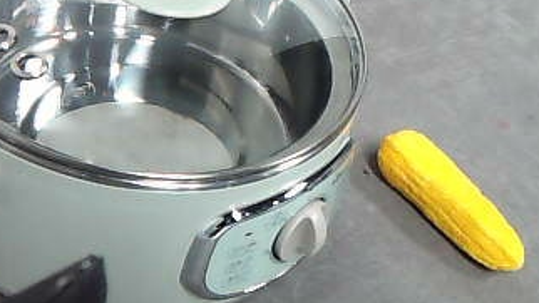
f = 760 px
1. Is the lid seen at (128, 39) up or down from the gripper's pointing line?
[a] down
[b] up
[a]
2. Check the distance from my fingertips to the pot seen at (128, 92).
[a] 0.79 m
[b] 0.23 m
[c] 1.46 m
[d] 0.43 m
[d]
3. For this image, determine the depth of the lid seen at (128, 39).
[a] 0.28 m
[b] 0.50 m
[b]
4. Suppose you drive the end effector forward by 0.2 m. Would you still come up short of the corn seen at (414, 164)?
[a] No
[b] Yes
[b]
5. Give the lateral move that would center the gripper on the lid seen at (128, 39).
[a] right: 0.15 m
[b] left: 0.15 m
[b]
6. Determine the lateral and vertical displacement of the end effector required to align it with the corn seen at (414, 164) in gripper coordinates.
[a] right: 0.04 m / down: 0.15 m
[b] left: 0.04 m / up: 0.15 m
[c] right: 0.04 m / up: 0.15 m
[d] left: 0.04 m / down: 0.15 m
[a]
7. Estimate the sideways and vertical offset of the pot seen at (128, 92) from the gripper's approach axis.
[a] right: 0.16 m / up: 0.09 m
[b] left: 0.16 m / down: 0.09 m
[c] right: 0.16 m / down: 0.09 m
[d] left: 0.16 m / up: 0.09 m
[b]
